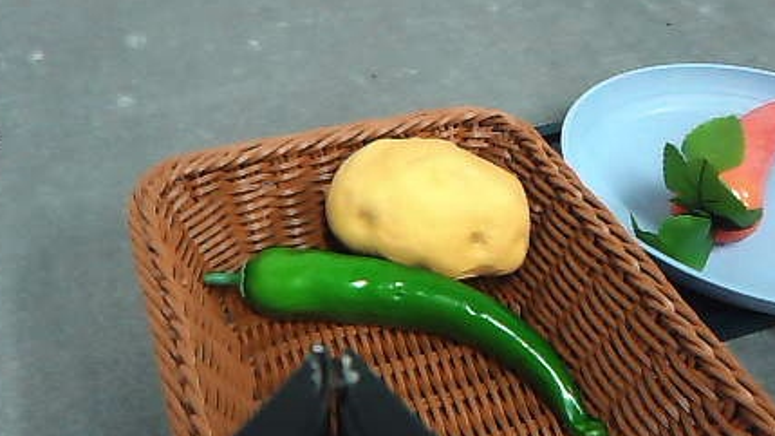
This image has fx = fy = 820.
camera to the slim green vegetable near column 286, row 283 distance pls
[metres] 0.352 m
I'd like to know the width of the rounded yellow potato near column 421, row 201. [metres] 0.058 m
Give me the longest visible dimension of the rounded yellow potato near column 421, row 201. [metres] 0.088 m
